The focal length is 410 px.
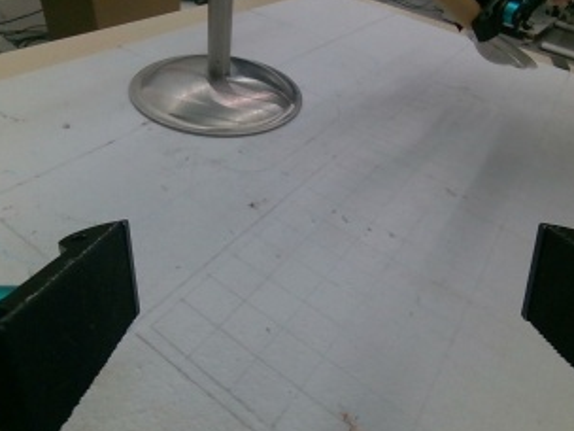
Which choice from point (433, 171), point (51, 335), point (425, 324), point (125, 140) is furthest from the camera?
point (433, 171)

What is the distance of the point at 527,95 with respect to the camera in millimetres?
498

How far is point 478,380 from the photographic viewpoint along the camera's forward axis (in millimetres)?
193

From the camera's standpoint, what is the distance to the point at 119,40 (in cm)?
43.5

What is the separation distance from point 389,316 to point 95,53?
376mm

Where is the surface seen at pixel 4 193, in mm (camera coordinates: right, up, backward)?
(-168, 13, -243)

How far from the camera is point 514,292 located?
24.2 centimetres

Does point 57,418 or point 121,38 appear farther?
point 121,38

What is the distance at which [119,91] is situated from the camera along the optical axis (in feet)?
1.17

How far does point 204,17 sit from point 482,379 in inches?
19.59

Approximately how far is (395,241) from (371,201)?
0.04 meters

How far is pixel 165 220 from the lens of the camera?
246mm

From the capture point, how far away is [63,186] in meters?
0.26

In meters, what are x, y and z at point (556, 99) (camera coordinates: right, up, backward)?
(0.333, 0.144, -0.502)

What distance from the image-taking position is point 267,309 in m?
0.21

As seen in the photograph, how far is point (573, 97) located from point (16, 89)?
2.036 ft

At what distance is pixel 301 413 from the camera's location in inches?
6.67

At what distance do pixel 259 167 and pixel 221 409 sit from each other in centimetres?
17.8

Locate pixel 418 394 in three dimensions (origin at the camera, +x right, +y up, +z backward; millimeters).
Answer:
(59, -80, -183)

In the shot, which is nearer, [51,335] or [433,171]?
[51,335]

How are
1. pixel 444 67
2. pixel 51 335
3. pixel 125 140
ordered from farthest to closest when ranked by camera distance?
pixel 444 67
pixel 125 140
pixel 51 335

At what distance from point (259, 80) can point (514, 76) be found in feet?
1.22

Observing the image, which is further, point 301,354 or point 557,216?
point 557,216
